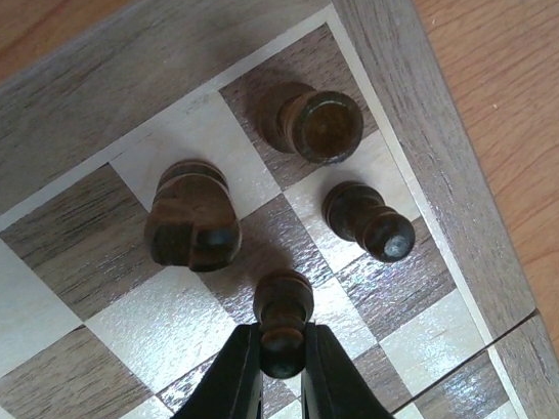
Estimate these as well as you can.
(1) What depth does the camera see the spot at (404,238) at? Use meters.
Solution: 0.085 meters
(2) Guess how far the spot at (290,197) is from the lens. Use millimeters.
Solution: 105 millimeters
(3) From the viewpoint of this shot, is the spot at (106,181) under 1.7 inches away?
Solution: No
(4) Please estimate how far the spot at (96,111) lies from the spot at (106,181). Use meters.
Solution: 0.016 meters
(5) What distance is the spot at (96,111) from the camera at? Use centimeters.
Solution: 8.9 centimeters
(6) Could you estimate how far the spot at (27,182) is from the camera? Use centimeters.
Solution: 9.0 centimeters
